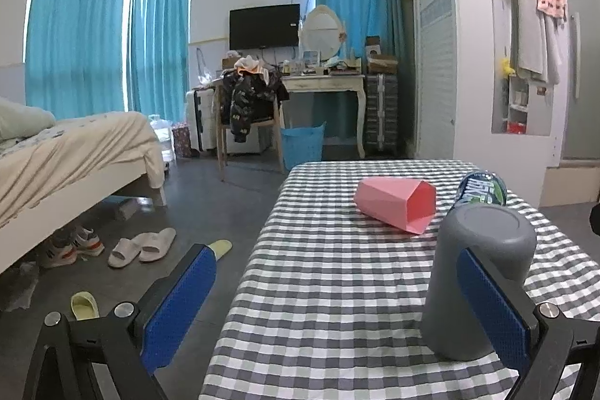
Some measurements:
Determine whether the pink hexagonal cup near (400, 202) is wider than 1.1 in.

Yes.

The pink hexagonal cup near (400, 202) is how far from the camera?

From where the picture was taken, the pink hexagonal cup near (400, 202) is about 33.0 cm away.

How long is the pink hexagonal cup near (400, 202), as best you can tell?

Tip to tip, the pink hexagonal cup near (400, 202) measures about 10.9 cm.

